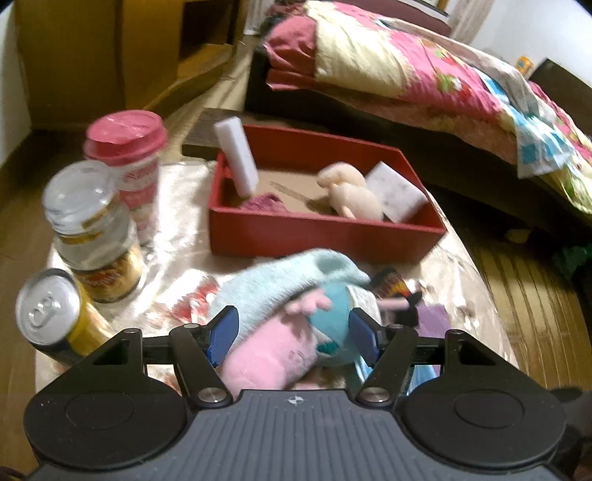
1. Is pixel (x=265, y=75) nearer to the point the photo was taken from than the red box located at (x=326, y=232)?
no
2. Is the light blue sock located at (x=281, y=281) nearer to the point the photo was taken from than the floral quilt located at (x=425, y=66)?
yes
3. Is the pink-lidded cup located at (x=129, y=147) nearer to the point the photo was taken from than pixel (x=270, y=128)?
yes
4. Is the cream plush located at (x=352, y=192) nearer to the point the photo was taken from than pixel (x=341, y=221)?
no
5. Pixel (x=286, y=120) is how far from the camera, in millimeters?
533 mm
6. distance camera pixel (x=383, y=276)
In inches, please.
12 in
